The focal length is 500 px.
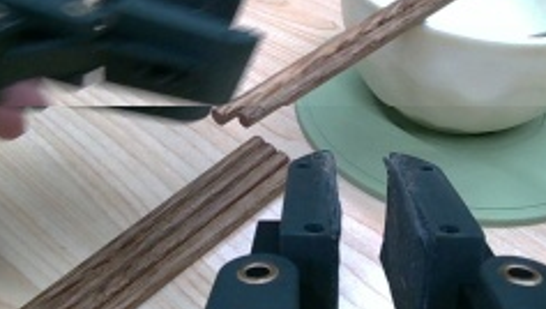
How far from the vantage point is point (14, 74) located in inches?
4.30

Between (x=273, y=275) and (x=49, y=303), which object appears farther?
(x=49, y=303)

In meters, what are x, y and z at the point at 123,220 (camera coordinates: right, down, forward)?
(-0.058, 0.026, 0.200)

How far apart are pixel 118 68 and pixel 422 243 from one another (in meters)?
0.090

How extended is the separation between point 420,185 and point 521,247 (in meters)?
0.129

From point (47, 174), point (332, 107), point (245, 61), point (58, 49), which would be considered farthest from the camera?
point (332, 107)

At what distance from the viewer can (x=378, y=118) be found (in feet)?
0.765

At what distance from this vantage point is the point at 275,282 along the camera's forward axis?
0.068 metres

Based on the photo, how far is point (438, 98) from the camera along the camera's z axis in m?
0.189

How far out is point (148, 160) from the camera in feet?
0.735

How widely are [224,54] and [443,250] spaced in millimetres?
87

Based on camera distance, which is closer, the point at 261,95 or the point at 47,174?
the point at 261,95

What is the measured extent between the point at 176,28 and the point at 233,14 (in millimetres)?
40

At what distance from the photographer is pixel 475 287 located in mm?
64

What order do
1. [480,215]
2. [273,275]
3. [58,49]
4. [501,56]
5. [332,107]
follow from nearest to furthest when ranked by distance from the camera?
[273,275]
[58,49]
[501,56]
[480,215]
[332,107]

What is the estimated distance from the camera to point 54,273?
184 mm

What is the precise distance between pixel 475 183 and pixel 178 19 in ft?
0.452

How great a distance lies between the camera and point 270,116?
0.799 ft

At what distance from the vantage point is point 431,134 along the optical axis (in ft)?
0.734

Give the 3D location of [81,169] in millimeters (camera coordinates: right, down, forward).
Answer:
(-81, 7, 222)

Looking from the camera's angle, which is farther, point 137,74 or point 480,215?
point 480,215

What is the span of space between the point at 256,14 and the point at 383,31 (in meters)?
0.173

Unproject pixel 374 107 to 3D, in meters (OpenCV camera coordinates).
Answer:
(0.049, -0.023, 0.240)
